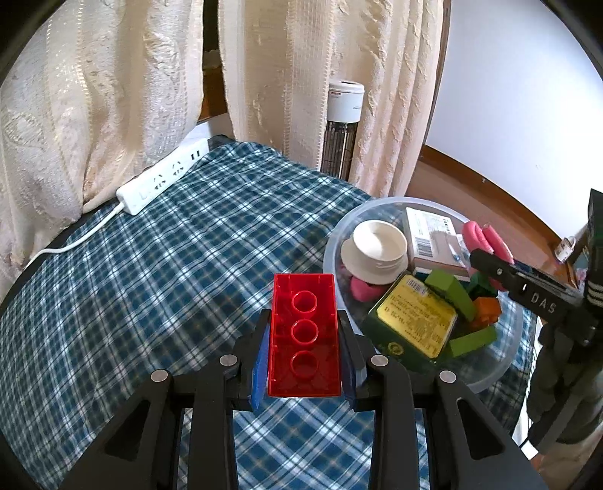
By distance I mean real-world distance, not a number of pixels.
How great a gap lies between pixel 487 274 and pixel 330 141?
1.612 feet

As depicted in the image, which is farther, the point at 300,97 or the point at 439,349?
the point at 300,97

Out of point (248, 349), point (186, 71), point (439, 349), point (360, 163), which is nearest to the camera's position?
point (248, 349)

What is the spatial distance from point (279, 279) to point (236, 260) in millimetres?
123

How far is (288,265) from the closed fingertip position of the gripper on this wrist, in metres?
0.104

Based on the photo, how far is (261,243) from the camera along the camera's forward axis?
0.805 ft

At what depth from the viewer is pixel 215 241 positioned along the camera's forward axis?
250 mm

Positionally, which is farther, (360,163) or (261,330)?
(360,163)

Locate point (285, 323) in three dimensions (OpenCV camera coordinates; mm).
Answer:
(-8, 33, 110)

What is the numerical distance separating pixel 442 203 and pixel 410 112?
35.65 inches

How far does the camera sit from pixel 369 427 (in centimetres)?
13.4

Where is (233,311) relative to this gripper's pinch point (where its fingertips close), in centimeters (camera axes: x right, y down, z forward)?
(-6.1, 1.5, 6.4)

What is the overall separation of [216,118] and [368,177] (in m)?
0.889

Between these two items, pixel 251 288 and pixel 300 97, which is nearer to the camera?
pixel 251 288

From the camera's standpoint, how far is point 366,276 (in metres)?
0.194

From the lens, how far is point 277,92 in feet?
1.297

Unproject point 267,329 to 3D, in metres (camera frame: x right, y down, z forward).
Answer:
(-0.016, 0.034, 0.101)

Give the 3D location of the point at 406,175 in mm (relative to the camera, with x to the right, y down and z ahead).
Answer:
(641, -493, 1271)

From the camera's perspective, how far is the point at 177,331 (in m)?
0.178

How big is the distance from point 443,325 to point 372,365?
0.117 metres

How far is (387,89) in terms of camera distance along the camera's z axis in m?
0.728

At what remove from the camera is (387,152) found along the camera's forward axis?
1.058 metres

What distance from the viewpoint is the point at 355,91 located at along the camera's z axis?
0.431m

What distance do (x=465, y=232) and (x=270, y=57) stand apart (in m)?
0.458

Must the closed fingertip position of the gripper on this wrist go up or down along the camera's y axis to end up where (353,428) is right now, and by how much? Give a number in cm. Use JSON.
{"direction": "down", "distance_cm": 9.4}

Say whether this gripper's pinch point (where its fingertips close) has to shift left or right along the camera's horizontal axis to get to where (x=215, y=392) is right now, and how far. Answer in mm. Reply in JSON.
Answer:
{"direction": "left", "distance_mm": 27}

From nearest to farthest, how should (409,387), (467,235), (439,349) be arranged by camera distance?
(409,387)
(439,349)
(467,235)
